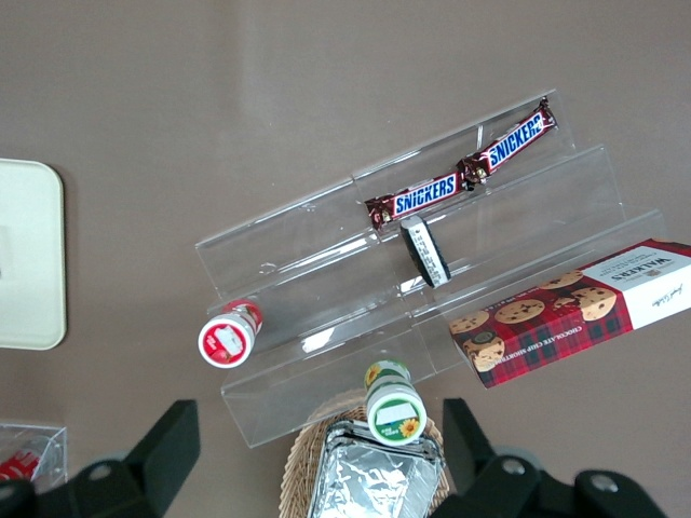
The camera's distance to the point at (96, 216) comes out to 0.569 m.
Of the point at (379, 259) and the point at (462, 433), nearest the camera position is the point at (462, 433).
The photo places the point at (216, 323) at a depth of 0.406 m.
